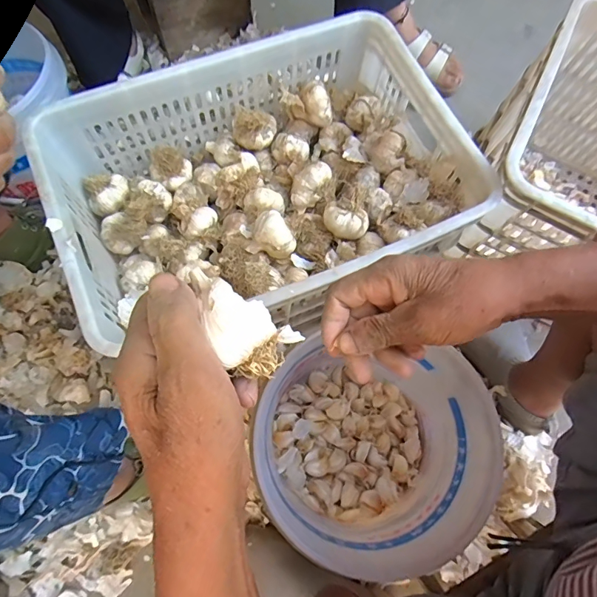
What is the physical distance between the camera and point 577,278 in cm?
26.6

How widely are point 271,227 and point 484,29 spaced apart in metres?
0.95

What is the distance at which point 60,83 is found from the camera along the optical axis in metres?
0.70

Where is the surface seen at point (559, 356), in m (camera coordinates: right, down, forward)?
(0.323, 0.071, 0.526)

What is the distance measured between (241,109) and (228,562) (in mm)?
609

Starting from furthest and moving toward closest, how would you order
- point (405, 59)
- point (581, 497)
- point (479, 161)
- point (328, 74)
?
point (328, 74), point (405, 59), point (479, 161), point (581, 497)

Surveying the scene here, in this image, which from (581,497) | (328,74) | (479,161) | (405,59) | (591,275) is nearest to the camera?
(591,275)

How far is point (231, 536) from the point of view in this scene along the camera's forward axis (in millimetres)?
203

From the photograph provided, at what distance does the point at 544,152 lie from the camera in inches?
34.27

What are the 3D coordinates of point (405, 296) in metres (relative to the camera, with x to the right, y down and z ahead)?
(0.072, -0.002, 0.286)

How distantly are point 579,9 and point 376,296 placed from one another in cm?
60.4

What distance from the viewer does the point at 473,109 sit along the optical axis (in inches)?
39.57

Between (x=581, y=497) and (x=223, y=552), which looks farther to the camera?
(x=581, y=497)

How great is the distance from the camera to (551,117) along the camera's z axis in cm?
79.9

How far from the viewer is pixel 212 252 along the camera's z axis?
644 millimetres

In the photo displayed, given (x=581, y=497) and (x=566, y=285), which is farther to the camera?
(x=581, y=497)

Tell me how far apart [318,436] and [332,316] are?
1.257 ft

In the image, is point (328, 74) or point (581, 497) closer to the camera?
point (581, 497)

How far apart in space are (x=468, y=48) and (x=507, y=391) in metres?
0.93

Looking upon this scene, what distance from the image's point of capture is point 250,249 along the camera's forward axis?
58.3cm

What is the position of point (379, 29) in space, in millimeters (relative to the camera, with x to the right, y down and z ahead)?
(119, -391, 614)

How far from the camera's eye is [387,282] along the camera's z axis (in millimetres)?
283

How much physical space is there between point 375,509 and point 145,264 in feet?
1.55
